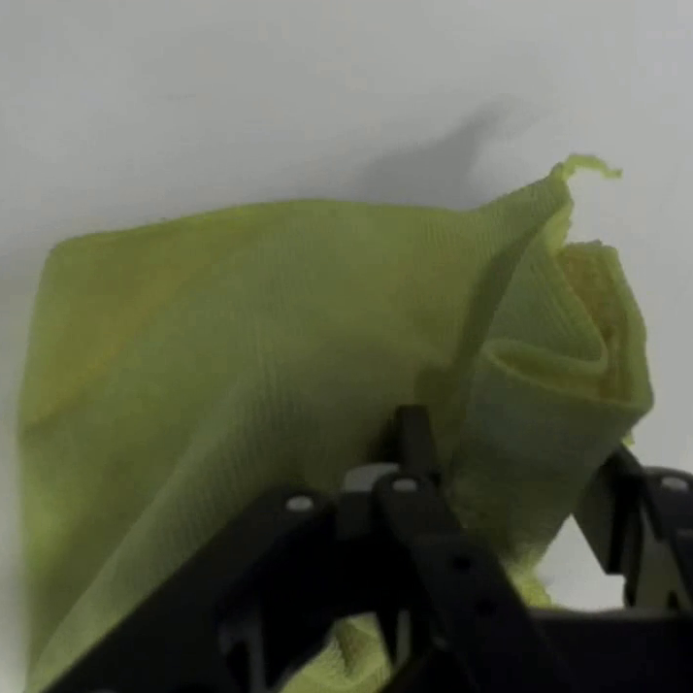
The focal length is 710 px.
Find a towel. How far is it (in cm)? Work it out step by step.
Location: (244, 326)
Edges: (21, 472), (644, 359)
Span in the image = √((644 − 21)² + (472 − 359)²) = 633 px
Real span ≈ 15.7 cm
Distance from the camera = focal length × real span ÷ span in the image = 710 × 15.7 ÷ 633 = 17.6 cm
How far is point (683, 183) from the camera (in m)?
0.265
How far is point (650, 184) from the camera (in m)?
0.259
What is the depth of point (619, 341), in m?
0.151
